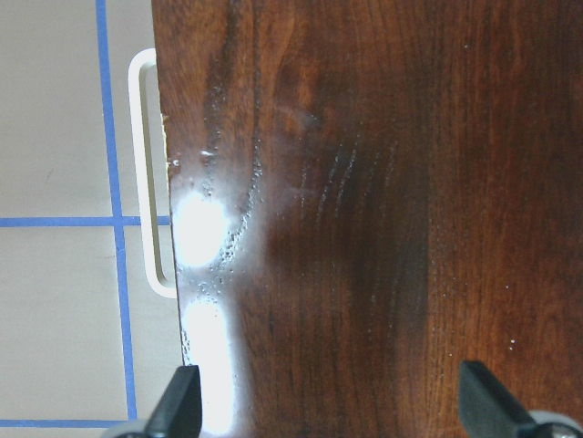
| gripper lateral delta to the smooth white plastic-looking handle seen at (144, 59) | left: 11 cm |
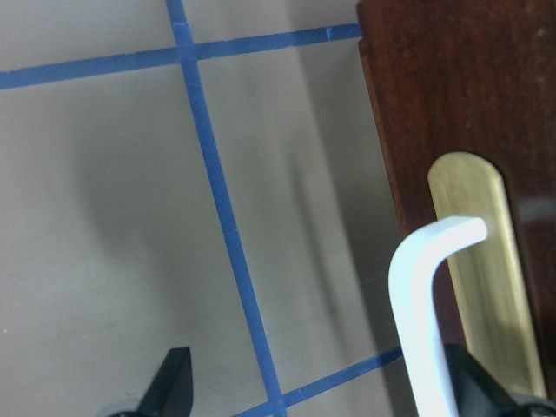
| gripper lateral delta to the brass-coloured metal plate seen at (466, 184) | right: 6 cm |
